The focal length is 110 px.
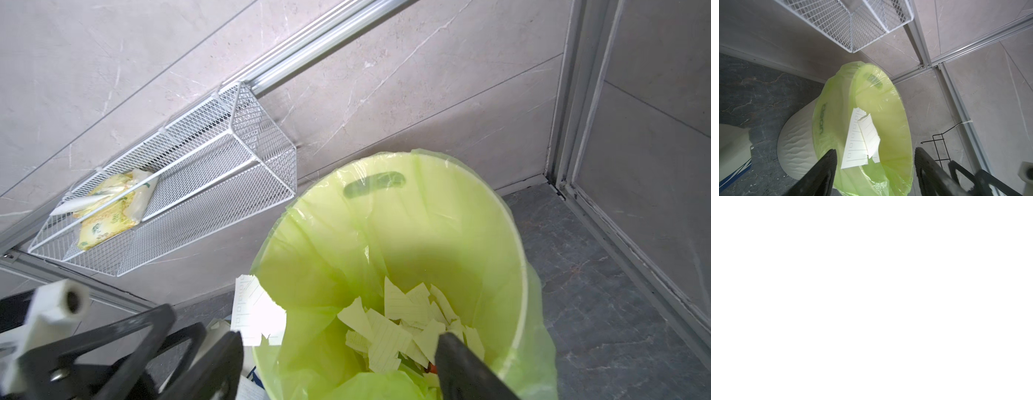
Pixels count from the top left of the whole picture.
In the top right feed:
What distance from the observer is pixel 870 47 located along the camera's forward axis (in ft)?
1.27

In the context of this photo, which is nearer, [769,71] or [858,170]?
[858,170]

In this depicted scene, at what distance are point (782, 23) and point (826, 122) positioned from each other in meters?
0.27

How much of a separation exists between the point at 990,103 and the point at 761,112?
0.78 metres

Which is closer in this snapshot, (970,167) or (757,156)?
(757,156)

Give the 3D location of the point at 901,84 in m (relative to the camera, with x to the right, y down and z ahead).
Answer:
(0.151, -0.050, 0.655)

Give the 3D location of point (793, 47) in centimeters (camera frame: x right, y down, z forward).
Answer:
(-24.6, -13.0, 32.8)

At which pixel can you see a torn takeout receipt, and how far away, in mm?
[862,140], 141 mm

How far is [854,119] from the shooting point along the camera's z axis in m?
0.14

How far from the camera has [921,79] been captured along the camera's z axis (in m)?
0.60

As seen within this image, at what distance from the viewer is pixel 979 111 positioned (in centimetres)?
45.0

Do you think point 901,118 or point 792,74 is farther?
point 792,74

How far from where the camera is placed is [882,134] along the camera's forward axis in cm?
36.2

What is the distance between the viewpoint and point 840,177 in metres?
0.15

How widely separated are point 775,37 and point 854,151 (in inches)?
13.89

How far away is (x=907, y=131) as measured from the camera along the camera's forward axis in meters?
0.34

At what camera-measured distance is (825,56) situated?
0.39 m

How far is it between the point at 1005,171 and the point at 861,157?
0.56m
